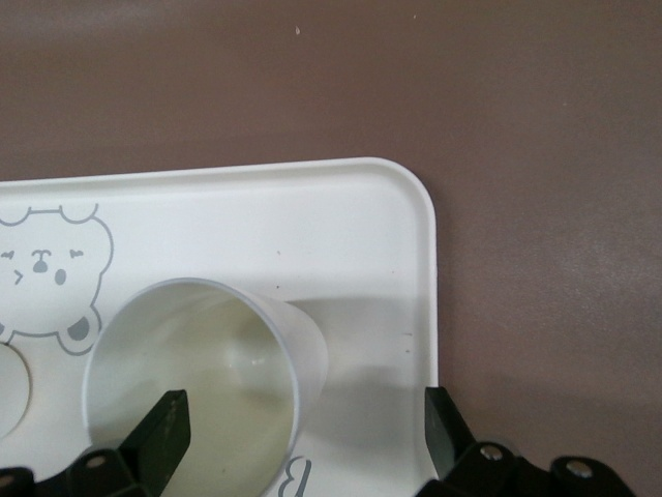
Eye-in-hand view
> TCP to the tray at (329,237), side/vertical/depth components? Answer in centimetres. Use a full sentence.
The move is 0.9 cm to the right, 6.1 cm up and 5.0 cm forward.
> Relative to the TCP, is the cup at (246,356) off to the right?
No
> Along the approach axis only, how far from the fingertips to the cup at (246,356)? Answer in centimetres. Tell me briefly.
4.5 cm.
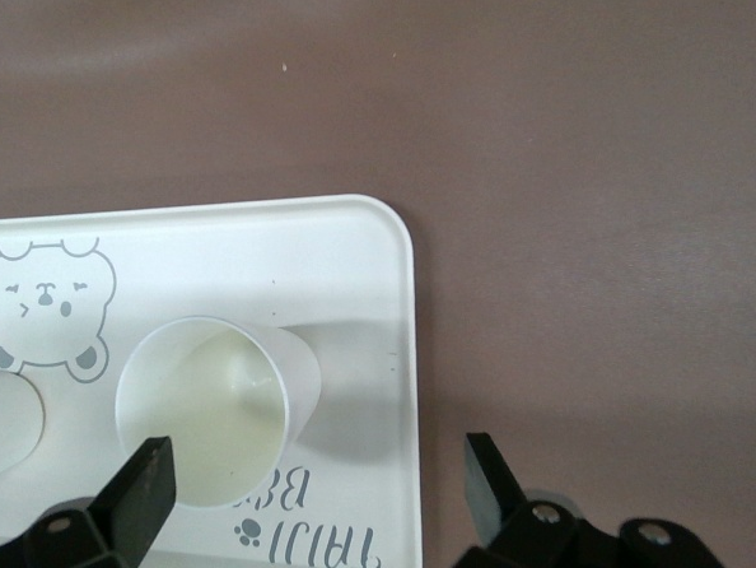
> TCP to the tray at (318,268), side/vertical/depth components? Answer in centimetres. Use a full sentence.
The move is 0.6 cm to the left, 4.5 cm up and 11.6 cm forward.
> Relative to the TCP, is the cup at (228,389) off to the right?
No
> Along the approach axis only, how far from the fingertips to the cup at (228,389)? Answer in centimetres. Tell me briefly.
11.6 cm.
